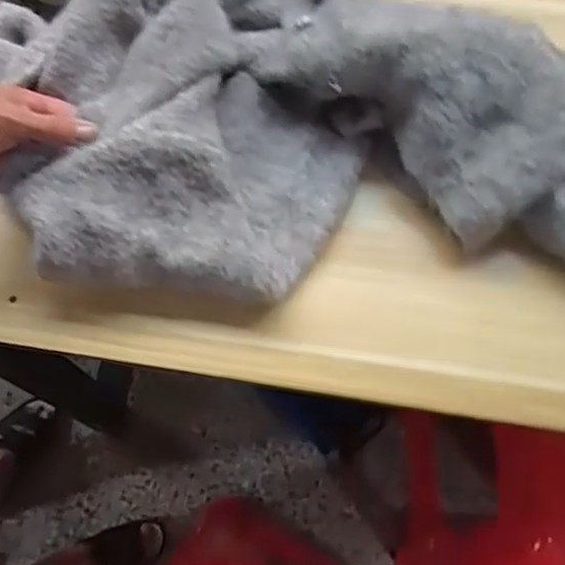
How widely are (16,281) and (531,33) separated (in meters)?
0.459

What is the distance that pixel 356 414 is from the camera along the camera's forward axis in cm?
115.5

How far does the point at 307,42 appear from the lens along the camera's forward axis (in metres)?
0.540

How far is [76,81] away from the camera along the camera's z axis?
51.8 cm

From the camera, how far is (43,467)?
1180 mm

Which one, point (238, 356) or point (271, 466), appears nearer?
point (238, 356)

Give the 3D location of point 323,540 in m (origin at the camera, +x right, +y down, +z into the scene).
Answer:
(0.068, 0.432, 1.109)

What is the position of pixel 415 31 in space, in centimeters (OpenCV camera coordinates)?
(10.4, -19.7, 51.9)

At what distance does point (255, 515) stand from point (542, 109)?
32.54 inches

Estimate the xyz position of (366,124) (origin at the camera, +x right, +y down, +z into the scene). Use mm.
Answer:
(71, -134, 558)

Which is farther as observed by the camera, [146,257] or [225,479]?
[225,479]

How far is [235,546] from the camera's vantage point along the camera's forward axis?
1.048 meters

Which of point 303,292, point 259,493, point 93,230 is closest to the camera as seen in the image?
point 93,230

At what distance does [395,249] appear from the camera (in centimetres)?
54.6

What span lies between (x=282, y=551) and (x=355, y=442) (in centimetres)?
22.2

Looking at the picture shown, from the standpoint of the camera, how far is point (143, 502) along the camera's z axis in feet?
3.631

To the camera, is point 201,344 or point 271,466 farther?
point 271,466

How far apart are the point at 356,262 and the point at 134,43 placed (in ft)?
0.805

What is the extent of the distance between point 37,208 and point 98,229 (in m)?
0.046

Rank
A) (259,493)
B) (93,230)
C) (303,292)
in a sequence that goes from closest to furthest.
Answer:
(93,230)
(303,292)
(259,493)

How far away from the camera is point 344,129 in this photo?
563 millimetres

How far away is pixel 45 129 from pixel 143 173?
76 mm

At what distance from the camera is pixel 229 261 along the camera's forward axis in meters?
0.499
